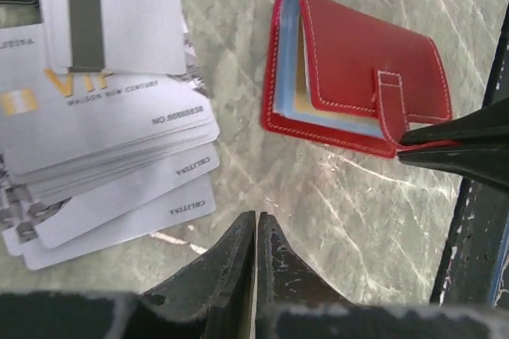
- What's the card holder's width?
- 0.075 m
- How long is the card holder in actual size?
- 0.110 m
- How far into the scene is the card holder, counting from the camera?
- 0.224 m
